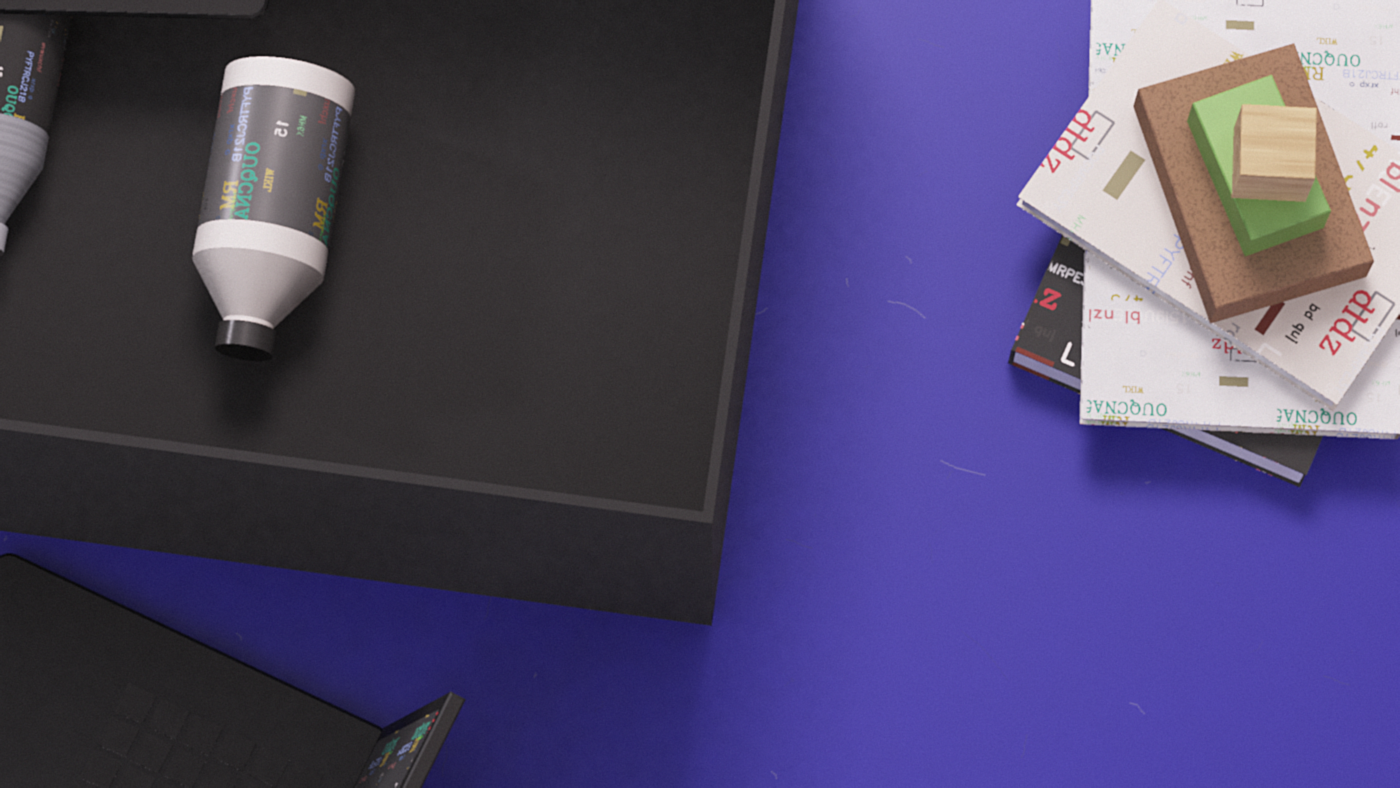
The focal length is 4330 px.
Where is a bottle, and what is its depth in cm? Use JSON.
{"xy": [270, 195], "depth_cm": 221.5}
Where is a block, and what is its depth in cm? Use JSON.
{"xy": [1274, 153], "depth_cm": 214.1}
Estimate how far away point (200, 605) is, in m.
2.23
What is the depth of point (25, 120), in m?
2.25
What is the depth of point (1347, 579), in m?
2.23
